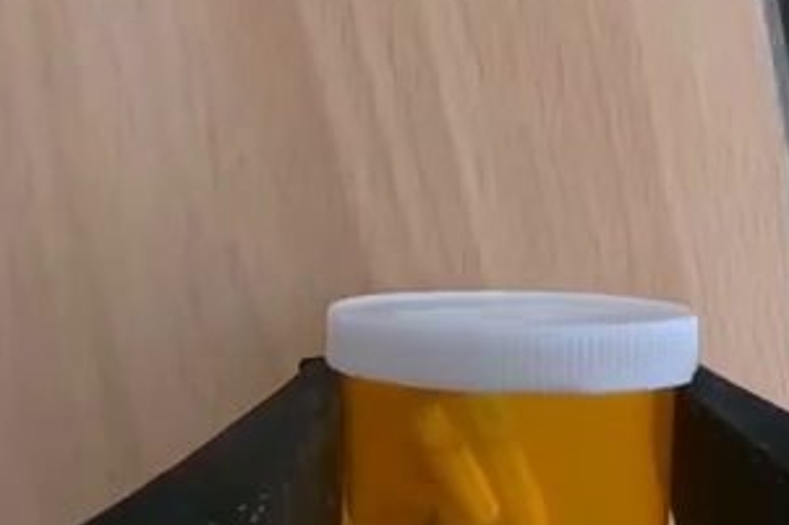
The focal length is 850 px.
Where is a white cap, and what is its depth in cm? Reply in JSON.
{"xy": [487, 343], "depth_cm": 8.4}
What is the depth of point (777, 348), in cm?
15.6
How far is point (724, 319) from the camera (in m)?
0.152
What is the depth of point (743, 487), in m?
0.083
